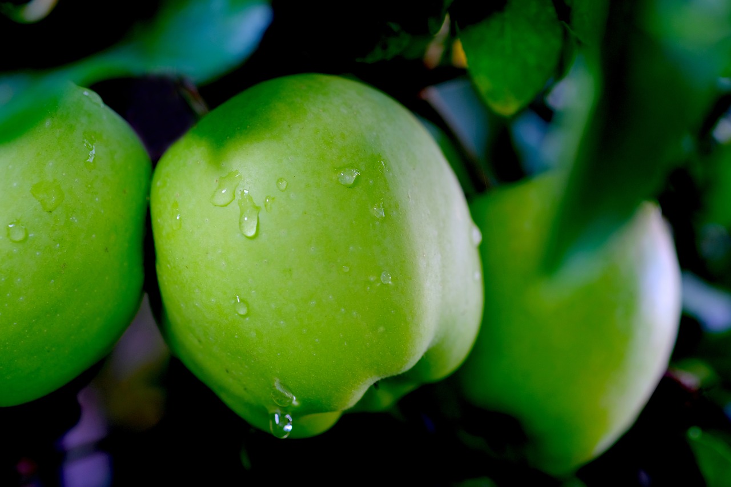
Please tell me the depth of the green apple @ 314,253 as seen from the camera. Use mm. -> 149 mm.
How long is the small water bead @ 248,214 in reality in mm? -> 10 mm.
check: width of the green apple @ 314,253 < 100 mm? Write 1 for yes and 0 for no. -> 1
I'm about to grab the small water bead @ 248,214. How wide is it in mm? -> 4 mm.
What's the distance from my viewpoint to the small water bead @ 248,214 in mm? -> 151 mm.
